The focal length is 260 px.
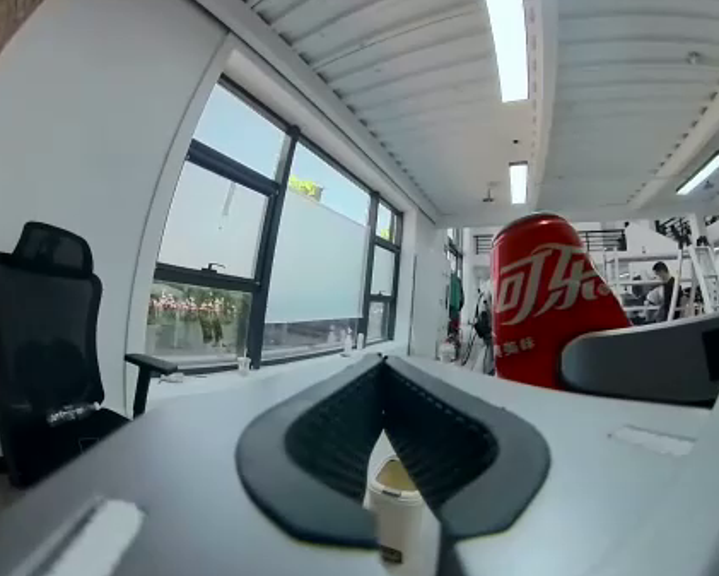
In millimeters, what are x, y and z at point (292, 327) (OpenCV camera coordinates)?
(-644, 391, 2525)

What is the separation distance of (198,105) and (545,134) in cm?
283.4

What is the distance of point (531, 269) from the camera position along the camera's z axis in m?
0.122

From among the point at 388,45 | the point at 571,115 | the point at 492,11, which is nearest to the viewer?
the point at 492,11

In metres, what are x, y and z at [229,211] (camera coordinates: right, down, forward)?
(-0.983, -0.543, 1.773)

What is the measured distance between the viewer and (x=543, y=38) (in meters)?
0.874

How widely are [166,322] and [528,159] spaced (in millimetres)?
3967

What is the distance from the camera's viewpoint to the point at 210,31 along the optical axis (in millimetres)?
1027

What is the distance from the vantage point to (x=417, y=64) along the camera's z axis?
59.01 inches

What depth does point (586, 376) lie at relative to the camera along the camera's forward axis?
0.092 metres

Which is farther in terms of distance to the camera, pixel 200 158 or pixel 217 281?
pixel 217 281

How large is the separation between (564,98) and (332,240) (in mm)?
2773

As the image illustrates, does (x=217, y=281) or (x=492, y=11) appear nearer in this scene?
(x=492, y=11)

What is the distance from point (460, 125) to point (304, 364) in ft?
9.365

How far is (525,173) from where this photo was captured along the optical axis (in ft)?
7.553

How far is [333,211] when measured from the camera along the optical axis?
2.866 metres

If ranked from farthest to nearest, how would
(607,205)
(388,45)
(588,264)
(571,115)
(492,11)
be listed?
(607,205) → (571,115) → (388,45) → (492,11) → (588,264)

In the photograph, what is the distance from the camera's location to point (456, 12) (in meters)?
0.985

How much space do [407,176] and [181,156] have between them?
3.063 m

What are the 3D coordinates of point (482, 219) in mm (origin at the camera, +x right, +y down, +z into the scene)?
(2386, -1262, 4532)

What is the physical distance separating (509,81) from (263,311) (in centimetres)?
251.3

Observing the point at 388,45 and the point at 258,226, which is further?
the point at 258,226

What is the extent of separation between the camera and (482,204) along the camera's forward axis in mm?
4277
